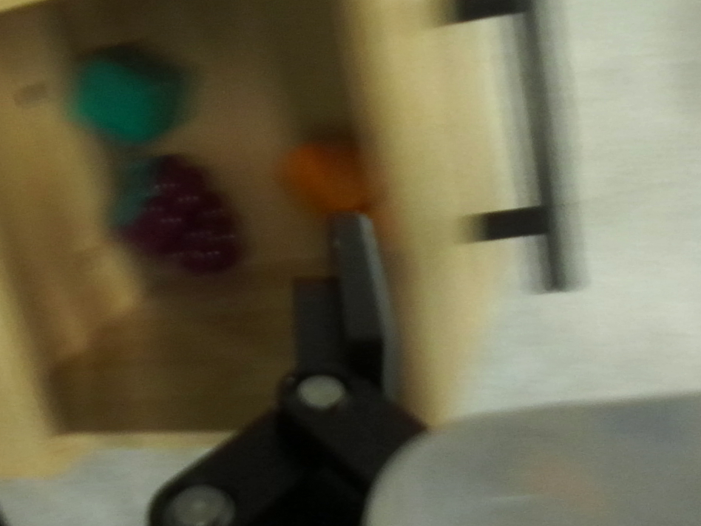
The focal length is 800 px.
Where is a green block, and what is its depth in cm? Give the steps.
Pixel: (127, 94)
Endpoints: (75, 72), (176, 120)
Size in the image = √((176 − 75)² + (120 − 72)²) = 112 px
Physical size ≈ 4.9 cm
Distance = focal length × physical size ÷ size in the image = 800 × 4.9 ÷ 112 = 35.0 cm
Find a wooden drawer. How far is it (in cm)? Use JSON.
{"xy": [427, 117], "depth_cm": 21.9}
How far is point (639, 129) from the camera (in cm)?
32.6
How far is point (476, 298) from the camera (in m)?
0.270
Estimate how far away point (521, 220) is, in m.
0.270
